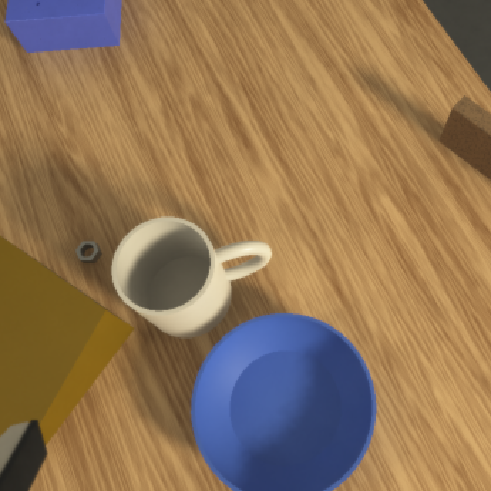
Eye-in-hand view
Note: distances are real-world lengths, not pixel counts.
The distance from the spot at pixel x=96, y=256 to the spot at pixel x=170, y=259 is 0.060 metres.
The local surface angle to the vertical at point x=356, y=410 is 40°.
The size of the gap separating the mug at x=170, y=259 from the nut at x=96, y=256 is 0.046 metres.
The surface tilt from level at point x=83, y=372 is 90°.
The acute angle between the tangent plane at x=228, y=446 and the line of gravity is 44°.
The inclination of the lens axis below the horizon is 68°.
